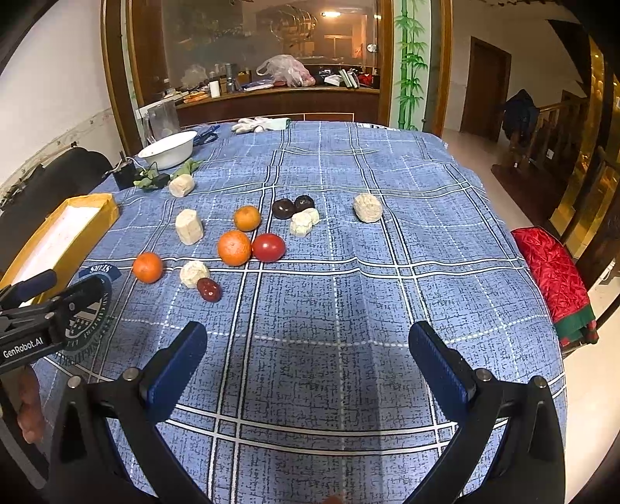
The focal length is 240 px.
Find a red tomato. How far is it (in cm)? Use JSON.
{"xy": [267, 247], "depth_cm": 22.6}
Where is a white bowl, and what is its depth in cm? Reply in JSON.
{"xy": [173, 149], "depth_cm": 41.1}
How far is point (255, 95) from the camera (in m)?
0.791
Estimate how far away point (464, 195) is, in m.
0.296
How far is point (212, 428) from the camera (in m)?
0.125
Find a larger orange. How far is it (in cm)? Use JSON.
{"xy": [233, 245], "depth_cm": 22.3}
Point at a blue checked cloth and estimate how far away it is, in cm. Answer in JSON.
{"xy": [306, 399], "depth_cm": 14.4}
